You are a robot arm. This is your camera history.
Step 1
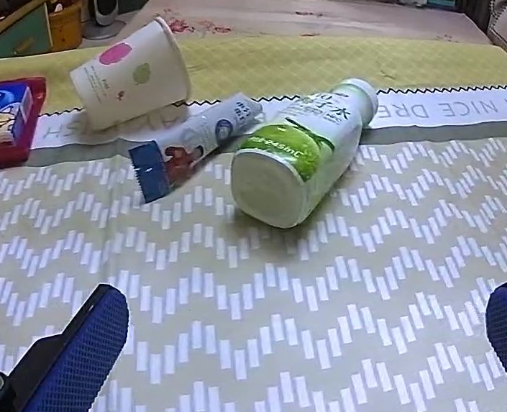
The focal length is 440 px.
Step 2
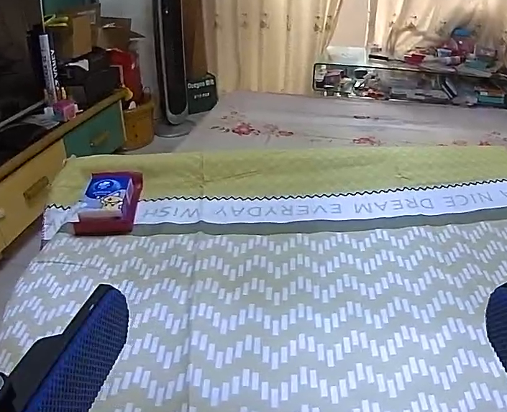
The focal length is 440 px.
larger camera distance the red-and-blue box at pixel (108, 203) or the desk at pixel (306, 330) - the red-and-blue box
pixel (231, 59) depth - 2.948 m
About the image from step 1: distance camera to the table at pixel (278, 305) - 0.235 m
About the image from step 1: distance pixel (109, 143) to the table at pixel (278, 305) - 0.190 m
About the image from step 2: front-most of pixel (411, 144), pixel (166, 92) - pixel (411, 144)
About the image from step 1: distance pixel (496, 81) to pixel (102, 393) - 0.454 m
